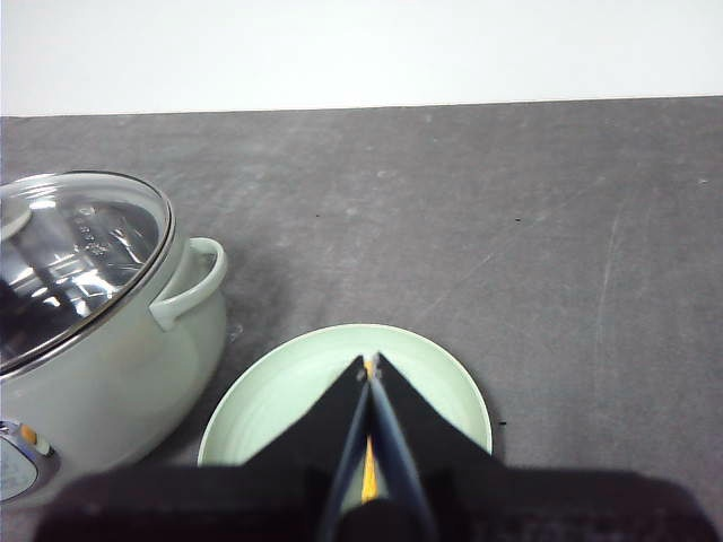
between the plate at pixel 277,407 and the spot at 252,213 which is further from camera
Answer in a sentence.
The spot at 252,213 is the farther one.

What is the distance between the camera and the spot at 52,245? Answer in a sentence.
That's 17.2in.

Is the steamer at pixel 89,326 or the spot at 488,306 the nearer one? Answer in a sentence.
The closer one is the steamer at pixel 89,326.

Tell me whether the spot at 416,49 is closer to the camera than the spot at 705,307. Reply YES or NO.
NO

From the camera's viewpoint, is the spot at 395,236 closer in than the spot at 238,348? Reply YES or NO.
NO

